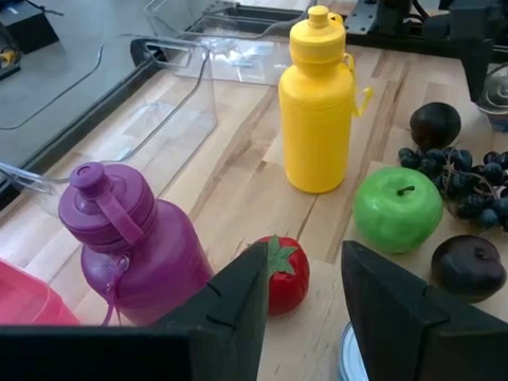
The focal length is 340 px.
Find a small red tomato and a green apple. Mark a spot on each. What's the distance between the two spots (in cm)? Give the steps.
Small red tomato: at (288, 260), depth ≈ 28.2 cm
Green apple: at (398, 200), depth ≈ 30.3 cm
Difference in the image plane ≈ 11.0 cm
Depth difference = 30.3 − 28.2 = 2.1 cm
Distance = √(difference in the image plane² + depth difference²) = √(11.0² + 2.1²) = 11.2 cm
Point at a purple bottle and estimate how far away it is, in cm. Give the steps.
Pixel: (147, 270)
Opposite edges: (82, 259), (186, 214)
Span in the image = √((186 − 82)² + (259 − 214)²) = 113 px
Physical span ≈ 6.7 cm
Depth = focal length × physical span ÷ span in the image = 340 × 6.7 ÷ 113 = 20.2 cm
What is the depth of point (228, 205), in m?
0.403
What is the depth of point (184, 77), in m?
0.592
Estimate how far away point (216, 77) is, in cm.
58.3
